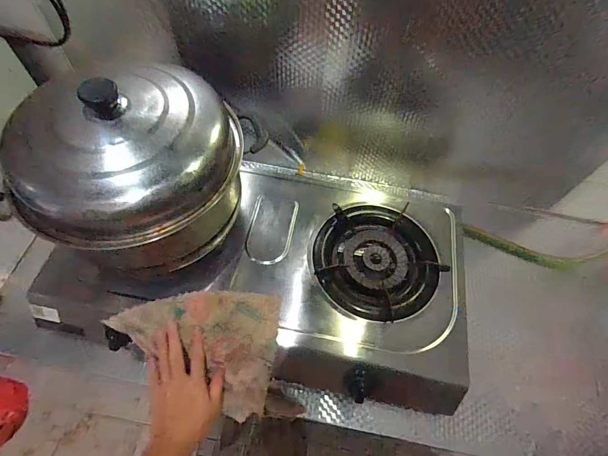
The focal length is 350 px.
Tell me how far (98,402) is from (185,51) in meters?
1.173

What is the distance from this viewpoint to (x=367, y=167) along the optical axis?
2.744ft

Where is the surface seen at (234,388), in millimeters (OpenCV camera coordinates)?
(-116, 268, 579)

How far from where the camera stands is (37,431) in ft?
3.732

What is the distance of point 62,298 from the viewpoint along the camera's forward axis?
58.5 cm

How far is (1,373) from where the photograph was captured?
1.173 m

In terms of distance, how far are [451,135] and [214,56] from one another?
0.592 meters

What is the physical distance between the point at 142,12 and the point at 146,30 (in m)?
0.037

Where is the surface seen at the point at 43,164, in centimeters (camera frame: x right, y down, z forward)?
(-31.7, -7.7, 42.1)

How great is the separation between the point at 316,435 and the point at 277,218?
1.334 ft

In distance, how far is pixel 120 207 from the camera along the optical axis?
0.397 m

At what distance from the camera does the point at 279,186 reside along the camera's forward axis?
0.705m

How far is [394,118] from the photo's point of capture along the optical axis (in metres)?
0.892

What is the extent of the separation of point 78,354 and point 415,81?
53.13 inches

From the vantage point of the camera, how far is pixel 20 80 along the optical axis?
639mm

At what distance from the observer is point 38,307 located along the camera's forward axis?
0.577 metres

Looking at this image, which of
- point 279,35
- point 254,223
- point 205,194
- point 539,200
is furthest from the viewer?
point 539,200

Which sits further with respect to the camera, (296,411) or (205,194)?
(296,411)

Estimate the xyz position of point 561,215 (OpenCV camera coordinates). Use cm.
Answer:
(58.8, -2.9, 79.0)

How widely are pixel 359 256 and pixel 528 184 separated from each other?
0.486 m

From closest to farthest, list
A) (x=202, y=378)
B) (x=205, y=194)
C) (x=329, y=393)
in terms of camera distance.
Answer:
1. (x=205, y=194)
2. (x=202, y=378)
3. (x=329, y=393)

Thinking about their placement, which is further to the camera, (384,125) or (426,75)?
(384,125)

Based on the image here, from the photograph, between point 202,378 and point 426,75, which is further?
point 426,75
